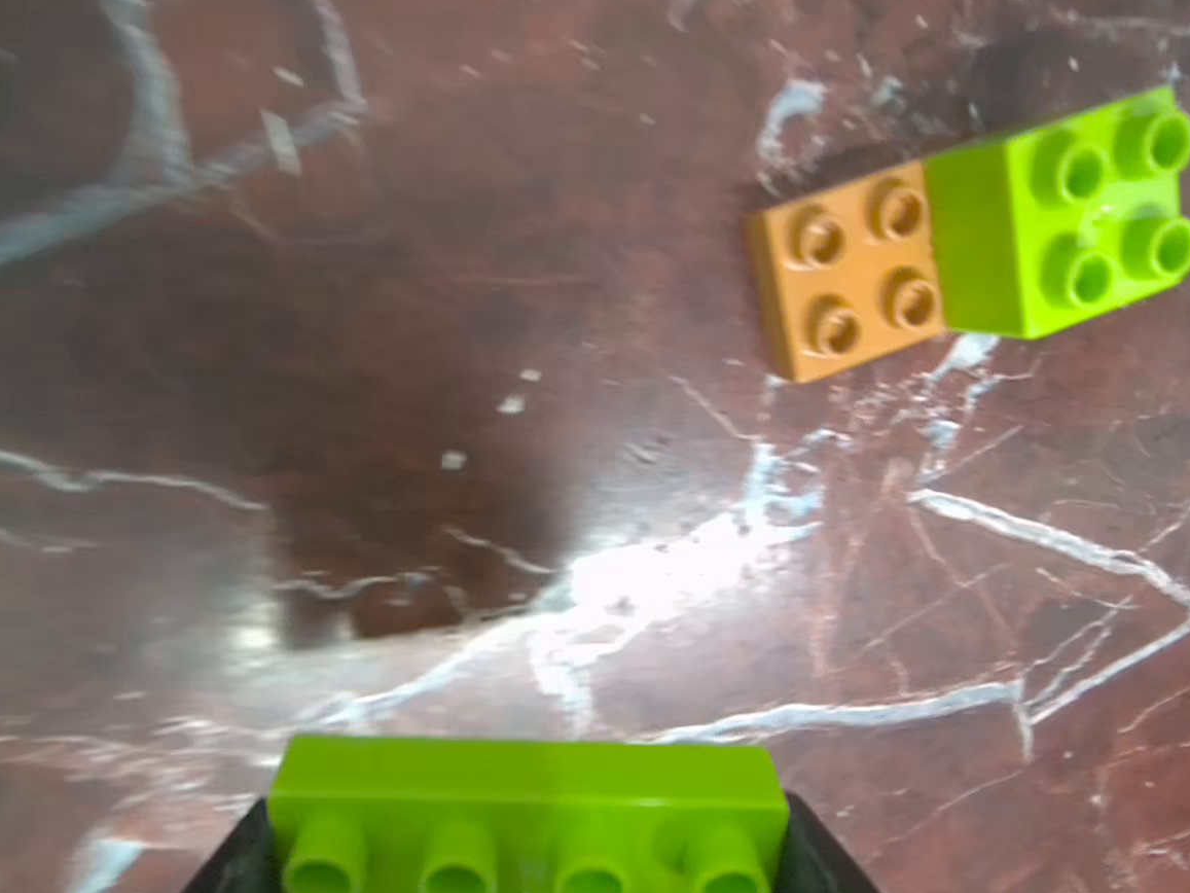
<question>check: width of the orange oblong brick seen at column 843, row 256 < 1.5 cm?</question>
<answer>No.</answer>
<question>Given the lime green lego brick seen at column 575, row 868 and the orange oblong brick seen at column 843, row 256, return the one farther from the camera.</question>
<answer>The orange oblong brick.</answer>
